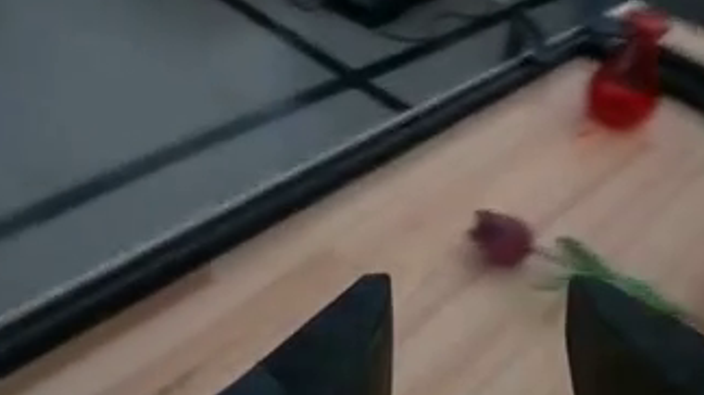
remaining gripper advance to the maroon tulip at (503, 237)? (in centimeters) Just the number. 36.3
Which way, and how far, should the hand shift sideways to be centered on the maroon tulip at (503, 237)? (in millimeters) right by 44
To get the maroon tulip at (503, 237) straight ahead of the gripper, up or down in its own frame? down
